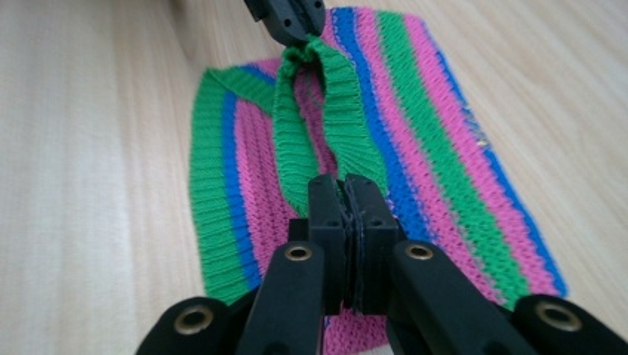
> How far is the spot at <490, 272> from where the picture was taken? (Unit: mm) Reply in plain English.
The spot at <490, 272> is at a depth of 132 mm.
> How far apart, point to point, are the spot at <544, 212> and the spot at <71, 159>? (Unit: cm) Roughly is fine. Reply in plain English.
The segment joining the spot at <544, 212> and the spot at <71, 159> has a length of 25 cm.
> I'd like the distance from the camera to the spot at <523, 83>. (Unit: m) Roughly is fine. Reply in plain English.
The depth of the spot at <523, 83> is 0.23 m.
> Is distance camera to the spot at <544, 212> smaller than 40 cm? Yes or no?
yes
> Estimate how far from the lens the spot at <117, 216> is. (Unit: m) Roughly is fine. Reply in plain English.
From the lens, the spot at <117, 216> is about 0.15 m away.
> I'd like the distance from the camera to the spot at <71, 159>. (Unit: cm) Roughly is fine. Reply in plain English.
Along the camera's viewing axis, the spot at <71, 159> is 16 cm out.
